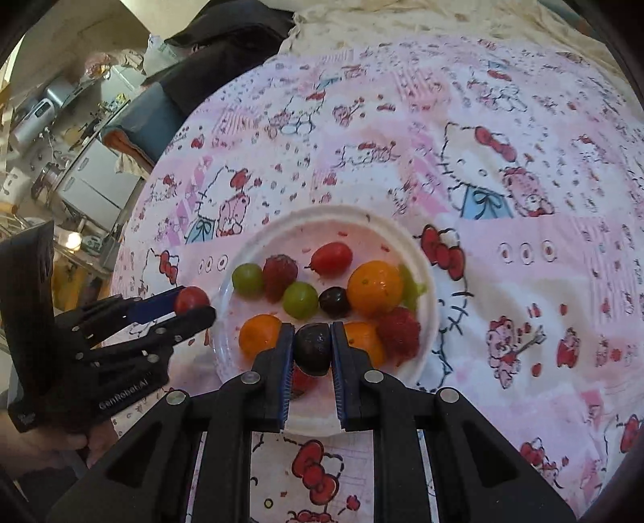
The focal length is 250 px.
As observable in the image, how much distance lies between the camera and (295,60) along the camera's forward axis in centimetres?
51.4

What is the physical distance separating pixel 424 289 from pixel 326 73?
0.487m

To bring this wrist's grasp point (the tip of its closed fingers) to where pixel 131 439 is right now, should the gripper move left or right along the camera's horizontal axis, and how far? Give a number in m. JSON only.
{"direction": "left", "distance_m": 0.050}

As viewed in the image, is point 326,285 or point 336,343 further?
point 326,285

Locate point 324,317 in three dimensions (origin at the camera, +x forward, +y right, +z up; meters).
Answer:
(0.207, 0.011, -0.042)

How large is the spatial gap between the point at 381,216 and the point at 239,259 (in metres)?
0.143

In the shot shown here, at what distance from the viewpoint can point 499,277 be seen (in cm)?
14.7

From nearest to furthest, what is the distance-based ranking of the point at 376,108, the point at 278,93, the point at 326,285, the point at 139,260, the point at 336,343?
the point at 336,343 → the point at 326,285 → the point at 376,108 → the point at 139,260 → the point at 278,93

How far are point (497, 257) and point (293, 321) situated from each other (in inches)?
7.13

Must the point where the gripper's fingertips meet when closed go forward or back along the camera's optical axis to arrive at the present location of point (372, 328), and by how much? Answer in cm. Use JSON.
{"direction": "forward", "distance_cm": 3.4}

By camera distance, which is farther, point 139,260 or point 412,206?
point 139,260

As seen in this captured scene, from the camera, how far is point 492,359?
0.447 feet

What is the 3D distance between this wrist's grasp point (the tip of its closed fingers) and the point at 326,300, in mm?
73

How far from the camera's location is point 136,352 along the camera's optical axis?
4.46 inches

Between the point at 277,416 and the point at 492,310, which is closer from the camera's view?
the point at 277,416

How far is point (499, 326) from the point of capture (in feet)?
0.459

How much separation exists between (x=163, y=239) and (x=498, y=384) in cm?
41.1

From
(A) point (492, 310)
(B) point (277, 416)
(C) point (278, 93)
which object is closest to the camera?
(B) point (277, 416)

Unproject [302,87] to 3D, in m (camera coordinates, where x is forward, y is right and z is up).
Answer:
(0.399, -0.019, 0.357)

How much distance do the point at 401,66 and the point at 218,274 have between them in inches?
17.79

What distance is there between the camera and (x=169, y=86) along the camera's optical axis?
0.404 m

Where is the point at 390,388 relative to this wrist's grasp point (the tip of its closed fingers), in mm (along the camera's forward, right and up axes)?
(-61, 23, -1)

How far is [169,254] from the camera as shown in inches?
11.84

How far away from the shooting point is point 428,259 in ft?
0.609

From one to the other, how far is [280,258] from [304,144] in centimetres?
17.9

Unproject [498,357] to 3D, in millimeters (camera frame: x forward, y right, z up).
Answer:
(134, 136, -66)

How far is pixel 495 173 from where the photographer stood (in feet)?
0.581
